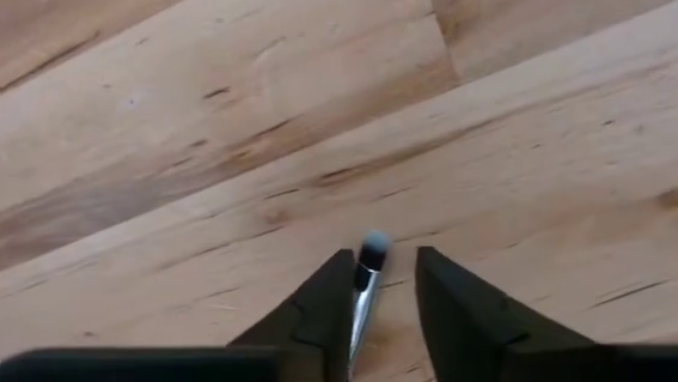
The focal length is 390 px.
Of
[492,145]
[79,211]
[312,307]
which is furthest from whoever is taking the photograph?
[79,211]

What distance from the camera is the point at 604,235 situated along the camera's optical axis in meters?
0.094

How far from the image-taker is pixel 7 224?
119 millimetres

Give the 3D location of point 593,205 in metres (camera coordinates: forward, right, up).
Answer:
(0.092, 0.063, -0.004)

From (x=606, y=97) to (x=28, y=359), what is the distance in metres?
0.106

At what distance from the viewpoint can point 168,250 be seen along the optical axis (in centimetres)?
11.3

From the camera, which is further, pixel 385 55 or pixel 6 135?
pixel 6 135

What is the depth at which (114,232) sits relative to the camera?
0.114 m

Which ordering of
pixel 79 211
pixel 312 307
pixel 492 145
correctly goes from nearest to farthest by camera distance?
pixel 312 307 < pixel 492 145 < pixel 79 211

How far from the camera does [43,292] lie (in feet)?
0.415

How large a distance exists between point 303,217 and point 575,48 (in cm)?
7.5

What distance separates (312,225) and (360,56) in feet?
0.145

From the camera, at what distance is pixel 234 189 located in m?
0.104

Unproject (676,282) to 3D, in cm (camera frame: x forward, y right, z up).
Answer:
(9.6, 8.7, -2.4)

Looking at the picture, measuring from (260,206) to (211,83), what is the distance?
3.3 centimetres

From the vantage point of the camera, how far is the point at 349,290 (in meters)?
0.084

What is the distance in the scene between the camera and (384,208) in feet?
0.327

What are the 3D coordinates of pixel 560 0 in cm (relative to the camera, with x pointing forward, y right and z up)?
(7.9, 4.6, 4.0)

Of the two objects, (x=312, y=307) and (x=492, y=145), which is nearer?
(x=312, y=307)

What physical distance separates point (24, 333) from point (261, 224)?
0.323 feet

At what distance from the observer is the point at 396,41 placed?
3.38 inches

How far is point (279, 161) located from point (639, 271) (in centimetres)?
9.7

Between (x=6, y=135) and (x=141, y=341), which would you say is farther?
(x=141, y=341)
